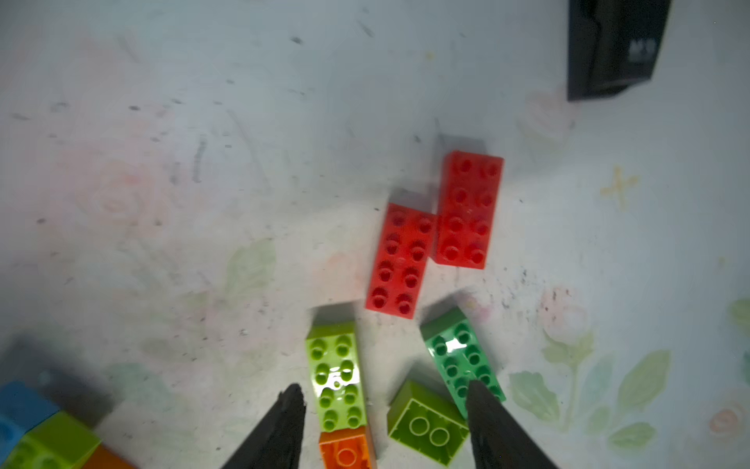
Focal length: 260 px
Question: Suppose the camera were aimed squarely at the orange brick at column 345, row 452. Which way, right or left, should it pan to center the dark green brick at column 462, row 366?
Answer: right

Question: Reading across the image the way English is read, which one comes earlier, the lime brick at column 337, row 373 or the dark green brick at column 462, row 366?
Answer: the lime brick

